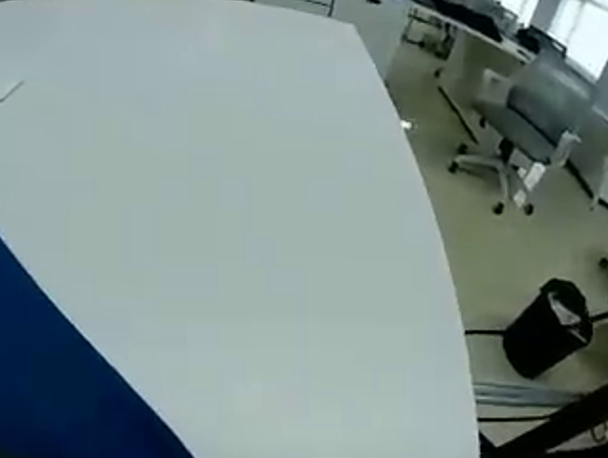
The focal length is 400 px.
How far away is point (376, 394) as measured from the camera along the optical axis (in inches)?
7.88

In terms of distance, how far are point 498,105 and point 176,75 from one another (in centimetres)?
219.6

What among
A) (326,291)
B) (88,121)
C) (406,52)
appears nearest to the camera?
(326,291)

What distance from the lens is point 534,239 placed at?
6.485 ft

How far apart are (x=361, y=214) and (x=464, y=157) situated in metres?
2.077

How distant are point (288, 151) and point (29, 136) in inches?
9.17

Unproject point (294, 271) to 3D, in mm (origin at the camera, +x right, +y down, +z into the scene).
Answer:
(-6, 27, 249)

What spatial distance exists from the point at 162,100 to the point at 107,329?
26.3 centimetres

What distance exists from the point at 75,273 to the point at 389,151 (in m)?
0.313

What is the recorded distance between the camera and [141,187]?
0.904ft

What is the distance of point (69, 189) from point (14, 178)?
55mm

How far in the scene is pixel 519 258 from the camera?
1.795 m

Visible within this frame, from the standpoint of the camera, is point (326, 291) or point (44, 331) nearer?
point (44, 331)

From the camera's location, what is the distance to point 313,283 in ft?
0.806

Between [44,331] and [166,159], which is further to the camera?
[166,159]

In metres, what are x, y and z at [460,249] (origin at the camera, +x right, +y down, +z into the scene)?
(0.687, 0.061, 1.674)

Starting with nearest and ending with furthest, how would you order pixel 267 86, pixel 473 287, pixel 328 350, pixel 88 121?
1. pixel 328 350
2. pixel 88 121
3. pixel 267 86
4. pixel 473 287

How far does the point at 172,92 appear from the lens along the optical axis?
1.279 feet

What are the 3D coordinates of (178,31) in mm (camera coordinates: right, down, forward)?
(-168, -307, 539)

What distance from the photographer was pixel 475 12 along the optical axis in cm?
198.6

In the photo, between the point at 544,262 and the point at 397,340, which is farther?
the point at 544,262

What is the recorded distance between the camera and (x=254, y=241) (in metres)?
0.262

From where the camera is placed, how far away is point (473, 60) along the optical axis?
107.45 inches
